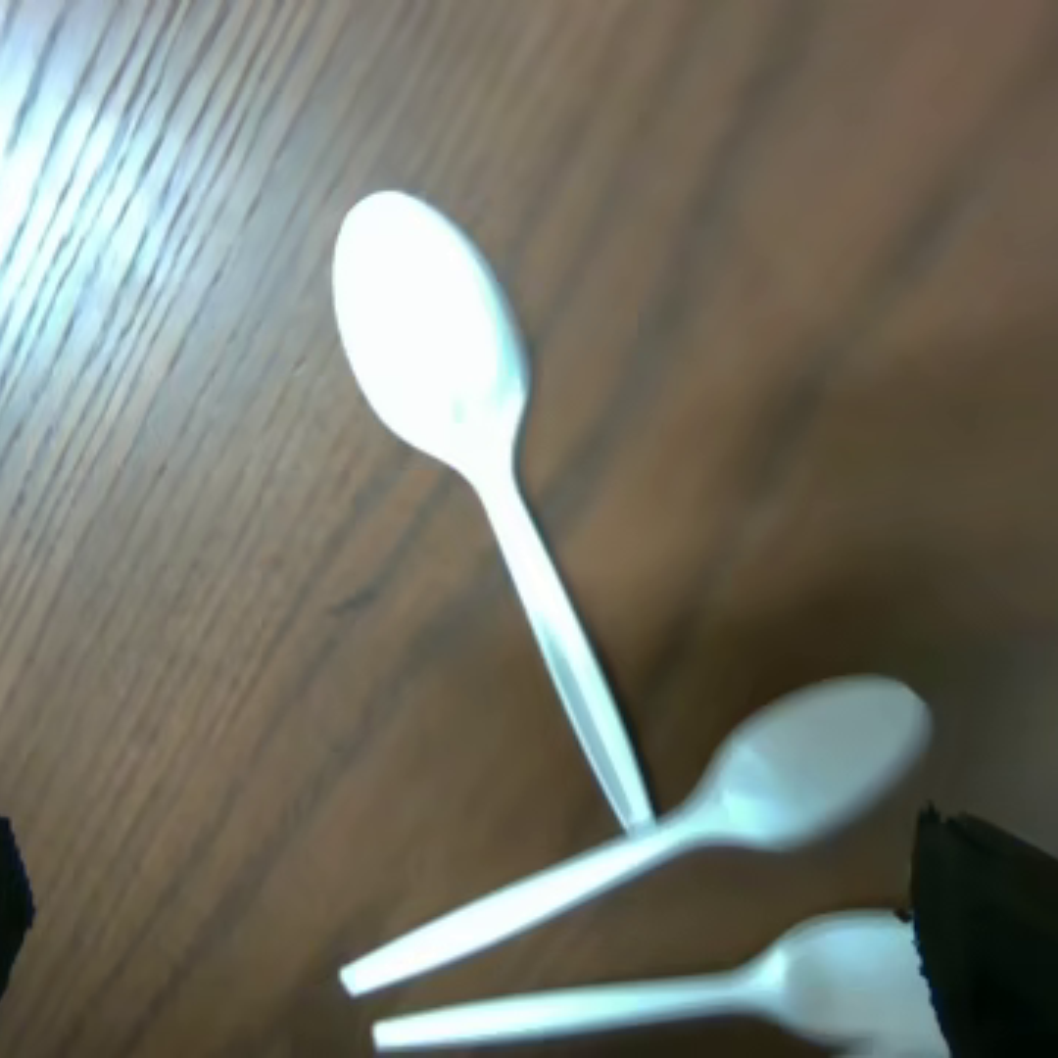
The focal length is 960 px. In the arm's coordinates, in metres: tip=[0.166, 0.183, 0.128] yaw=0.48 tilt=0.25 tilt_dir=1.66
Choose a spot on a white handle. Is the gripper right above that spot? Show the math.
White handle: pixel (583, 689)
Going straight down, the gripper lands at: (397, 543)
Gap right in the picture ≈ 0.046 m
Gap up in the picture ≈ -0.037 m
Picture right, in the arm's axes = (cos(yaw), sin(yaw)) = (cos(0.48), sin(0.48)) = (0.887, 0.462)
Picture up, in the arm's axes = (-sin(yaw), cos(yaw)) = (-0.462, 0.887)
Move = gap right × picture right + gap up × picture up = 0.046 × (0.887, 0.462) + (-0.037) × (-0.462, 0.887) = (0.058, -0.012) m
Goal = tip + move = (0.166, 0.183) + (0.058, -0.012) = (0.224, 0.171) m
Length of the move = √(0.058² + (-0.012)²) = 0.059 m
Lined up (within 0.02 m)? 0.059 ≥ 0.02, so no
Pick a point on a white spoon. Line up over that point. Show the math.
White spoon: pixel (839, 983)
Going straight down, the gripper lands at: (397, 543)
Gap right in the picture ≈ 0.120 m
Gap up in the picture ≈ -0.123 m
Picture right, in the arm's axes = (cos(yaw), sin(yaw)) = (cos(0.48), sin(0.48)) = (0.887, 0.462)
Picture up, in the arm's axes = (-sin(yaw), cos(yaw)) = (-0.462, 0.887)
Move = gap right × picture right + gap up × picture up = 0.120 × (0.887, 0.462) + (-0.123) × (-0.462, 0.887) = (0.163, -0.054) m
Goal = tip + move = (0.166, 0.183) + (0.163, -0.054) = (0.329, 0.129) m
Length of the move = √(0.163² + (-0.054)²) = 0.172 m
Already lined up (within 0.02 m)? 0.172 ≥ 0.02, so no
